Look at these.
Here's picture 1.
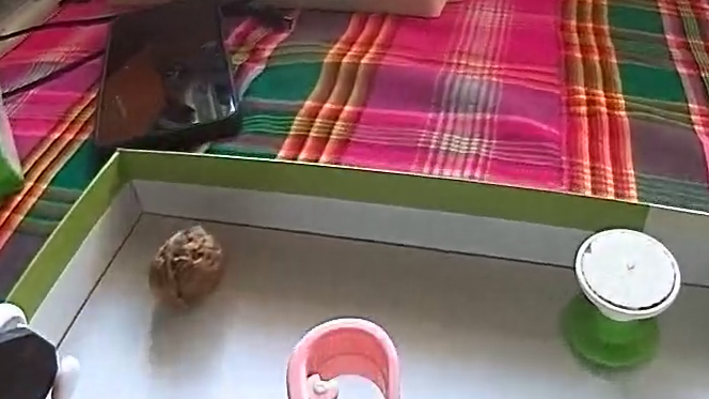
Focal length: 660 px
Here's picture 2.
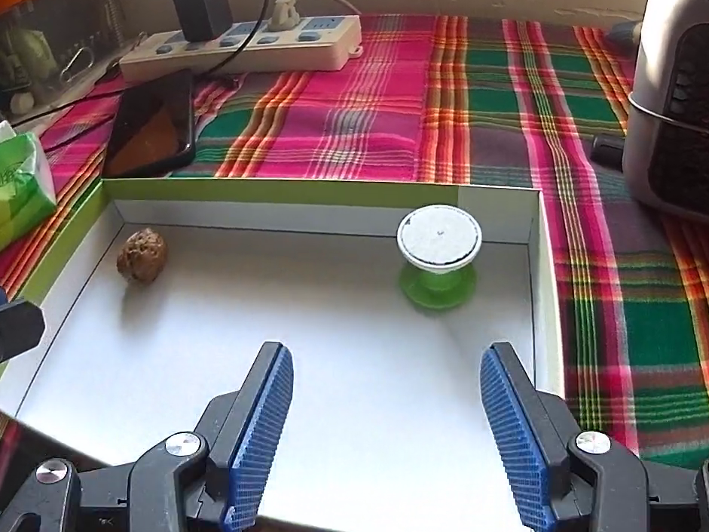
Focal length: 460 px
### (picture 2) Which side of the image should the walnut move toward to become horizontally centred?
Right.

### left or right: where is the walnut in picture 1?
Left.

